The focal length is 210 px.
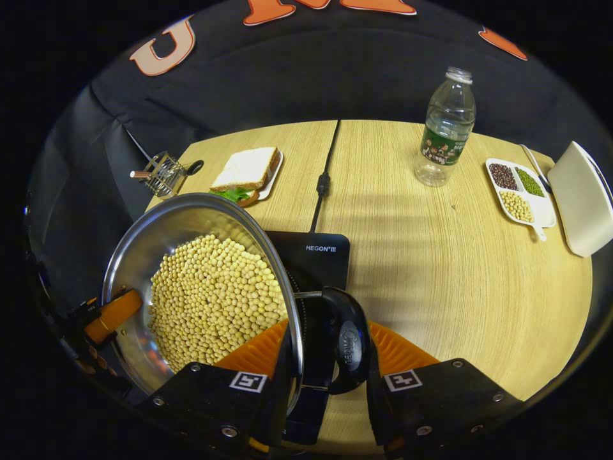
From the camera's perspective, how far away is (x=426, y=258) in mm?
233

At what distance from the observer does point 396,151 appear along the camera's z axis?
0.343 metres

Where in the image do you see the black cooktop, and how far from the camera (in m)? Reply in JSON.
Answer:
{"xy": [322, 252], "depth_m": 0.221}

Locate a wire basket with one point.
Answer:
[163,172]

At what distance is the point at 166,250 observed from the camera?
223 mm

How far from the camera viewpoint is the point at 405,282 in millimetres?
226

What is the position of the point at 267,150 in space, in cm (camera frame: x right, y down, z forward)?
(-7.9, -17.6, 36.8)

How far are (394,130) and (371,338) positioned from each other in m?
0.459

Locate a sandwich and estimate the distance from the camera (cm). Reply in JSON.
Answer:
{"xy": [245, 167], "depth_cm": 34.9}

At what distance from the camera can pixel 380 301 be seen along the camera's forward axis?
223 mm

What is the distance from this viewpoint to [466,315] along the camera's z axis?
17.7 centimetres

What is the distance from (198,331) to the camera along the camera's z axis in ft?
0.565

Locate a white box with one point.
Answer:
(583, 198)

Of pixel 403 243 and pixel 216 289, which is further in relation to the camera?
pixel 403 243

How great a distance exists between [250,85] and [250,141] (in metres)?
0.189

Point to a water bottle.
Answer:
[446,128]

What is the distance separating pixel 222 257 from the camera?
0.208 m

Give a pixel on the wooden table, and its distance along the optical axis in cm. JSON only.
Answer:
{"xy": [456, 287], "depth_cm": 20.0}

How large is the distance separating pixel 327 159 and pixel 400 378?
1.243 ft

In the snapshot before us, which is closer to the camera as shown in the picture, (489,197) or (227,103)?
(489,197)

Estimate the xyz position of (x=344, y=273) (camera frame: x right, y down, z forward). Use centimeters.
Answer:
(3.9, 5.2, 20.4)

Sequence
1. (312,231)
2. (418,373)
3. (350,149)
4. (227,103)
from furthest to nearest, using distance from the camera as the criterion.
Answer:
(227,103), (350,149), (312,231), (418,373)

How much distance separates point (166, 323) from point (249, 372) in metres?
0.190
